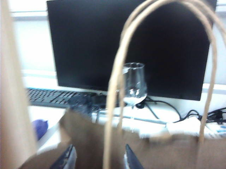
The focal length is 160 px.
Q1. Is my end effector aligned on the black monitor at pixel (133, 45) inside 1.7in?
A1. Nope.

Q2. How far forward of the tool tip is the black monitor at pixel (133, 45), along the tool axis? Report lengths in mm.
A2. 434mm.

